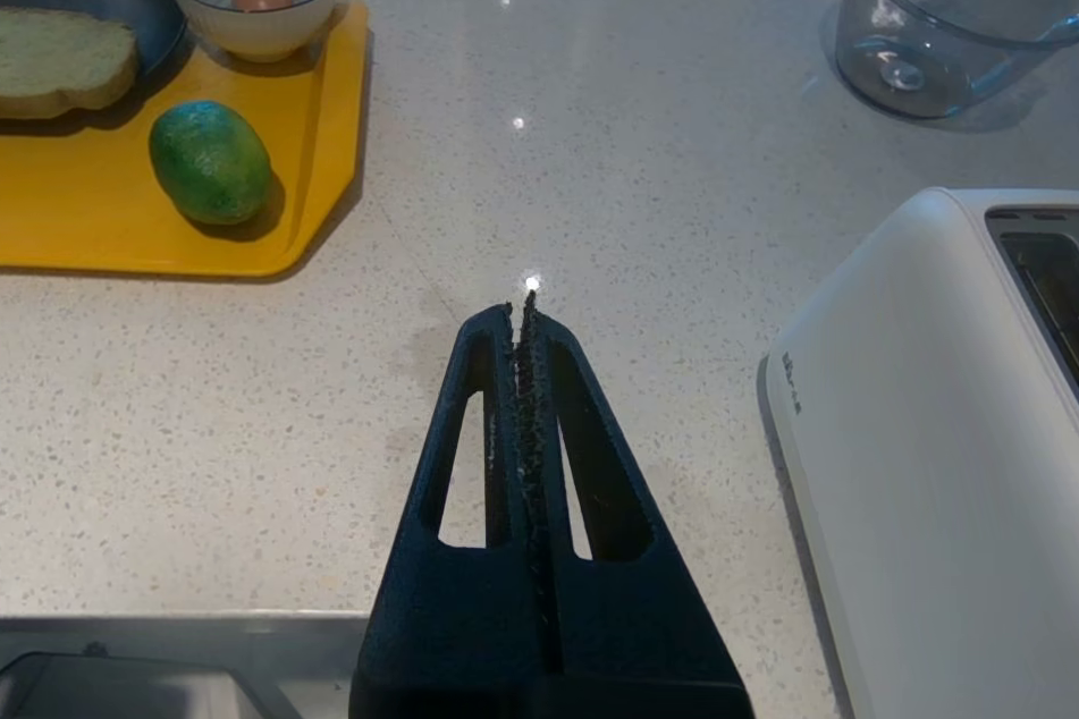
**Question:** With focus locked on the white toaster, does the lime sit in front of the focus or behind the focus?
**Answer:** Behind the focus.

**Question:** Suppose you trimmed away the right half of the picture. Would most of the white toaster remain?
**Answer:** No.

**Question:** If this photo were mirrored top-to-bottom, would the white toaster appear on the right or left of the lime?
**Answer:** Right.

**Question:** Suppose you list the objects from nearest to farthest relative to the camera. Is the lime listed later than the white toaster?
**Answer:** Yes.

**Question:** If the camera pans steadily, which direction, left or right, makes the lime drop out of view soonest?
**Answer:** Right.

